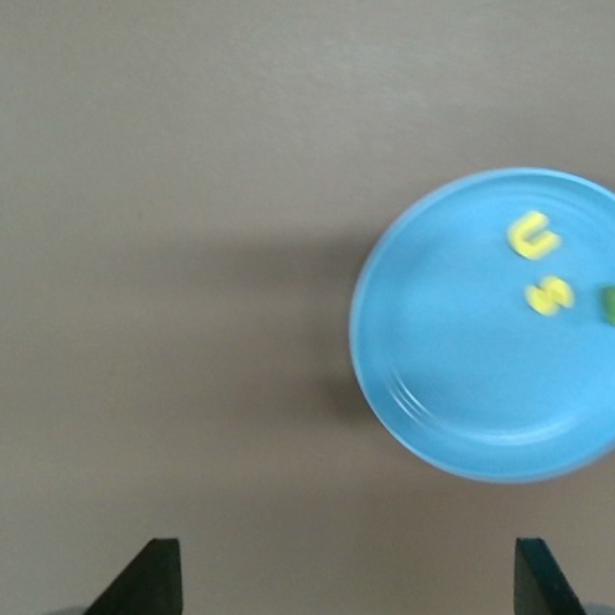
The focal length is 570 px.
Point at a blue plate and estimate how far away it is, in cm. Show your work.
Location: (516, 328)
Endpoints: (516, 169), (516, 481)
Size in the image = 481 - 169 = 312 px
Actual size ~ 19.5 cm
Distance = focal length * actual size / size in the image = 570 * 19.5 / 312 = 35.6 cm
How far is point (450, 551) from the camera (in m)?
0.411
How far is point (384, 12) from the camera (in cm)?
30.8
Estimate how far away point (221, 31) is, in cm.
31.0
